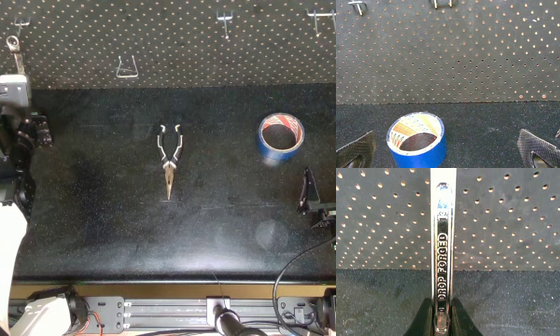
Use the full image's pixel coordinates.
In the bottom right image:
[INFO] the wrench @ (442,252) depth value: 7.7cm
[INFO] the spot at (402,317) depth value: 24.2cm
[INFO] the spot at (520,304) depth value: 24.5cm
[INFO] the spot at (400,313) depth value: 24.6cm
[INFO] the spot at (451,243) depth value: 7.6cm
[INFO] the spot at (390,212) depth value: 18.5cm
